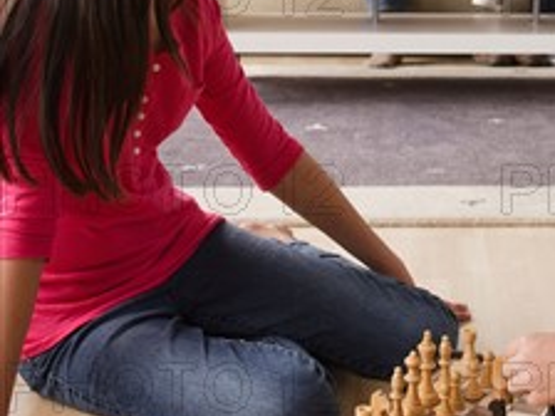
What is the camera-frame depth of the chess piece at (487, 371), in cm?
160.0
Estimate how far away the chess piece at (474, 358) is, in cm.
160.3
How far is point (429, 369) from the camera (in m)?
1.565
